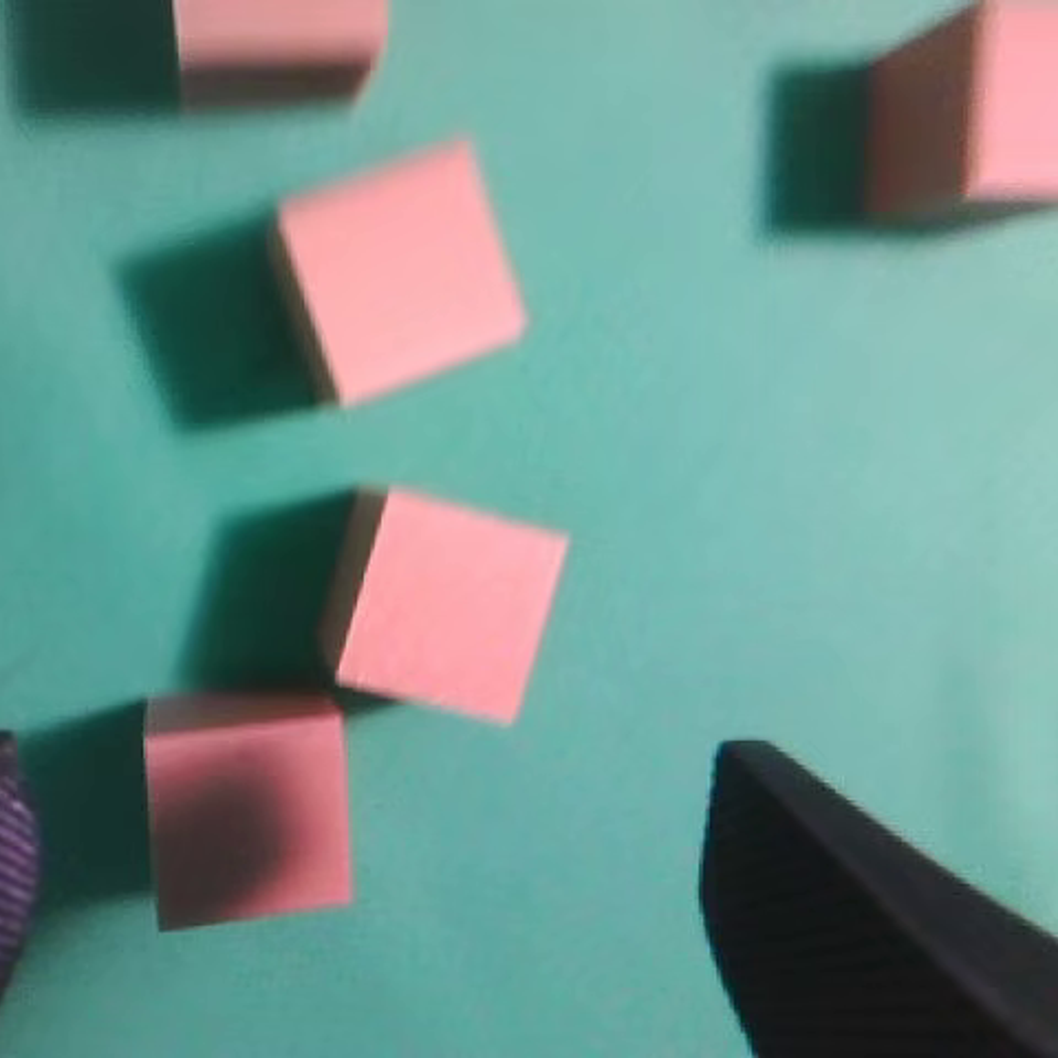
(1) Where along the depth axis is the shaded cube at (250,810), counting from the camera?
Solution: About 17.6 centimeters.
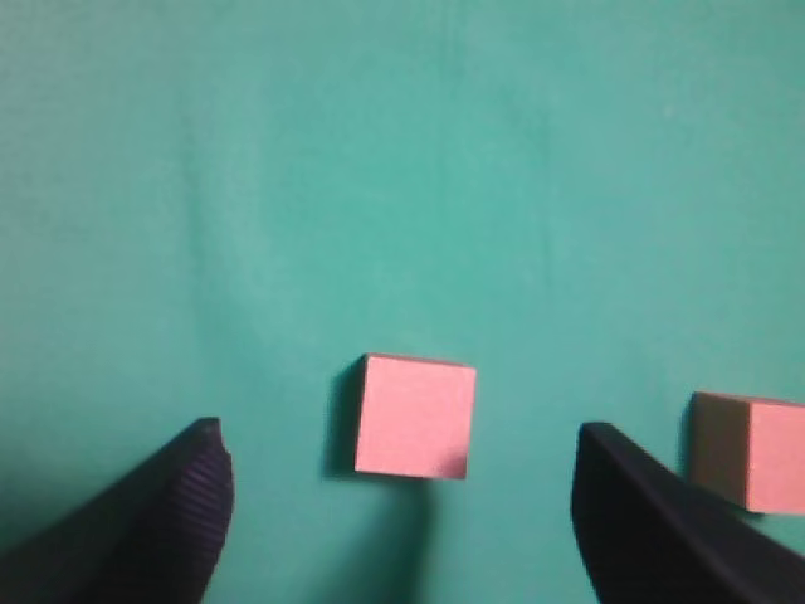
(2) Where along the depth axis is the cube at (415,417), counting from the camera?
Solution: About 15.8 centimeters.
